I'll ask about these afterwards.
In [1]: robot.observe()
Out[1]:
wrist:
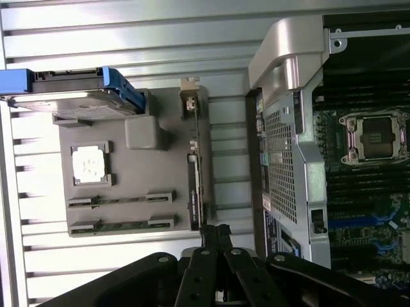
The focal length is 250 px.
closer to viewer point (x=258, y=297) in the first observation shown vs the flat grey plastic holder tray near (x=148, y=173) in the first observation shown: point (x=258, y=297) in the first observation shown
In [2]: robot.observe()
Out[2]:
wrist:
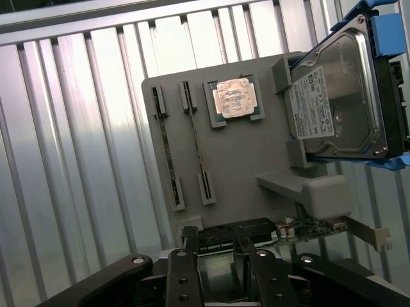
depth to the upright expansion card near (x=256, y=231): 25 centimeters
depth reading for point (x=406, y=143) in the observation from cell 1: 35 centimeters
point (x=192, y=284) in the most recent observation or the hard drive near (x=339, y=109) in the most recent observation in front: point (x=192, y=284) in the most recent observation
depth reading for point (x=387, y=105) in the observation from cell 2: 17 centimeters
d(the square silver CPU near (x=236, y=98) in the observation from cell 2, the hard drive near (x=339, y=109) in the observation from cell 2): 12 centimeters
